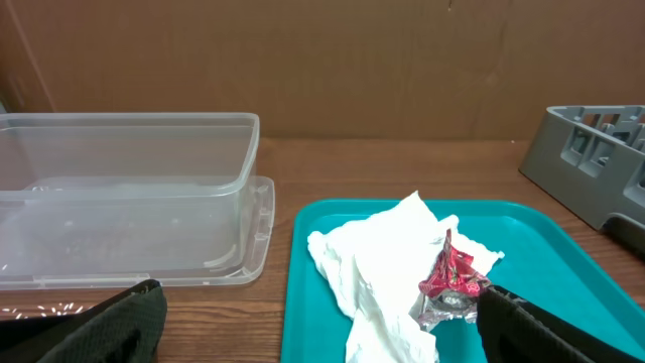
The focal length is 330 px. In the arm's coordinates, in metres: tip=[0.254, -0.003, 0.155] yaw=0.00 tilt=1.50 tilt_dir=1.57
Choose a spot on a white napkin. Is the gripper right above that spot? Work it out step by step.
White napkin: pixel (375, 255)
Spot straight below the gripper: below the image
Error right in the image ≈ 0.054 m
Error up in the image ≈ 0.170 m
Image right, in the arm's axes = (cos(yaw), sin(yaw)) = (cos(0.00), sin(0.00)) = (1.000, 0.000)
Image up, in the arm's axes = (-sin(yaw), cos(yaw)) = (0.000, 1.000)
Move = error right * image right + error up * image up = 0.054 * (1.000, 0.000) + 0.170 * (0.000, 1.000) = (0.054, 0.170) m
Target = tip + move = (0.254, -0.003) + (0.054, 0.170) = (0.308, 0.167) m
Length of the move = sqrt(0.054^2 + 0.170^2) = 0.178 m
Lined up (within 0.02 m)? 0.178 >= 0.02, so no
